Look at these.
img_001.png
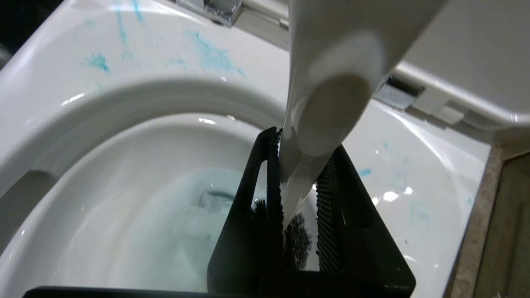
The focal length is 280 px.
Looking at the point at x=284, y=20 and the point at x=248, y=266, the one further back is the point at x=284, y=20.
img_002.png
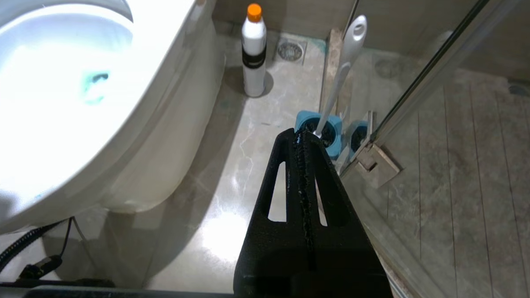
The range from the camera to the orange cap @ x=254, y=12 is 615 millimetres.
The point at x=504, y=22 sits 211 millimetres from the camera.
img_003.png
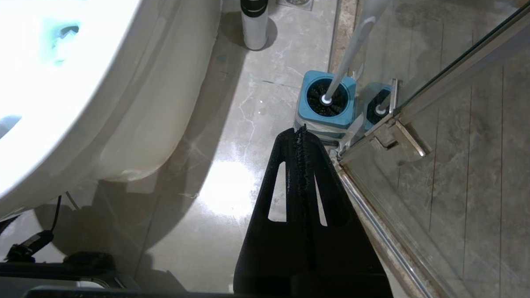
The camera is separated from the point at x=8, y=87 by 431 millimetres.
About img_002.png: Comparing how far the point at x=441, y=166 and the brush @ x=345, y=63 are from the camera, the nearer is the point at x=441, y=166.
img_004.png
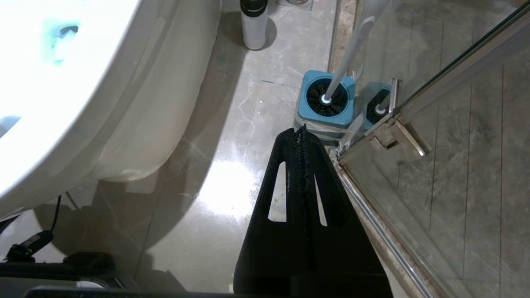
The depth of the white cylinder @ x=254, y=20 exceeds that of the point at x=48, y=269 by 179 millimetres.
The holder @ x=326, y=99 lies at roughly 531 millimetres from the camera.
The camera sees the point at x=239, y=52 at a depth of 742 millimetres.
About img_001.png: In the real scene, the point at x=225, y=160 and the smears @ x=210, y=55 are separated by 138 millimetres, point to point.
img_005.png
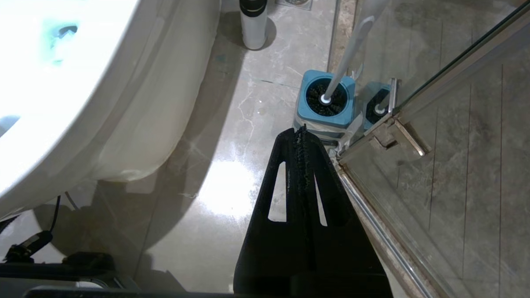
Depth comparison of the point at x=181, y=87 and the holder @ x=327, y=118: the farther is the point at x=181, y=87.
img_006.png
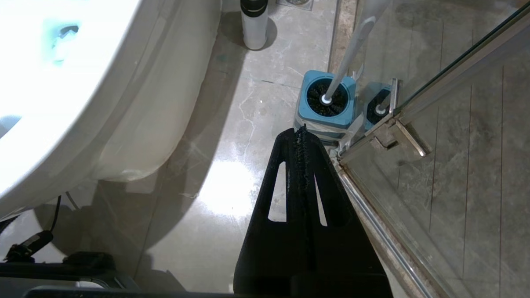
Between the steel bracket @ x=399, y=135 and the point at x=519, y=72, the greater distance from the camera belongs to the steel bracket @ x=399, y=135.
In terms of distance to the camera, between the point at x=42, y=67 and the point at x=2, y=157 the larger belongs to the point at x=42, y=67.
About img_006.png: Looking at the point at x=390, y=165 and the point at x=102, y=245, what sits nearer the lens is the point at x=390, y=165.
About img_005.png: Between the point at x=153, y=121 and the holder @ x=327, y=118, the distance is 315 millimetres.
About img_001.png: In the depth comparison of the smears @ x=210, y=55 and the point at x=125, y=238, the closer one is the smears @ x=210, y=55.
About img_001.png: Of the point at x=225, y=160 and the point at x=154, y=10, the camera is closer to the point at x=154, y=10.
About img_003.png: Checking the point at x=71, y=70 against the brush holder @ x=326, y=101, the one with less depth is the point at x=71, y=70.
